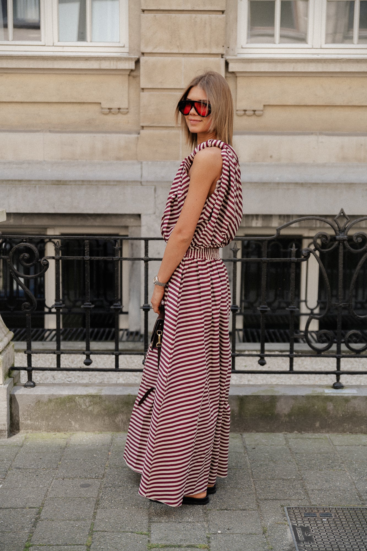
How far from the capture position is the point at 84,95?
22.7ft

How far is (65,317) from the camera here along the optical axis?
7363 mm

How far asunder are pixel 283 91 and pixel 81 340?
361 centimetres

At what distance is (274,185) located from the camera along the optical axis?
674 cm

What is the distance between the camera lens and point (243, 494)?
133 inches

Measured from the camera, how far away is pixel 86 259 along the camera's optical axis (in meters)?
4.08

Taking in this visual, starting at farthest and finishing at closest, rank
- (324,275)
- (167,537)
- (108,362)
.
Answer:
(108,362) > (324,275) > (167,537)

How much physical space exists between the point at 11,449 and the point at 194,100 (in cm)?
239

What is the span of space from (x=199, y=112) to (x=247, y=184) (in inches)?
147

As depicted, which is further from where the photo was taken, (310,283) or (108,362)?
(310,283)

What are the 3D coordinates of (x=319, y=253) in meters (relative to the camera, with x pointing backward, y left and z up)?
(-7.13, -1.58, 0.26)

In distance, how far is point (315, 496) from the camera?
11.0ft

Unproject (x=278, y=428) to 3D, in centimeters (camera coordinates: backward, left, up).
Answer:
(-413, -64, -104)

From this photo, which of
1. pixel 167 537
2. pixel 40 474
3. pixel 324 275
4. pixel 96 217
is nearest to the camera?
pixel 167 537

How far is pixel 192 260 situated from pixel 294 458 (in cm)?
149

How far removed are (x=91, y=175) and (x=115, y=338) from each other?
9.95 ft

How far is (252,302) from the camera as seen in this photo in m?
7.25

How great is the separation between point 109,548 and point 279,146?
5.12 metres

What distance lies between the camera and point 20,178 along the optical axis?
682cm

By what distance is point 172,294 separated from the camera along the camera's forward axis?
3160mm

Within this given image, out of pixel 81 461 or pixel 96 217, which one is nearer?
pixel 81 461

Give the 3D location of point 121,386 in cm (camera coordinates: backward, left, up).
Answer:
(-419, 43, -76)

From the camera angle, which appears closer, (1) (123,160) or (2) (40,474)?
(2) (40,474)
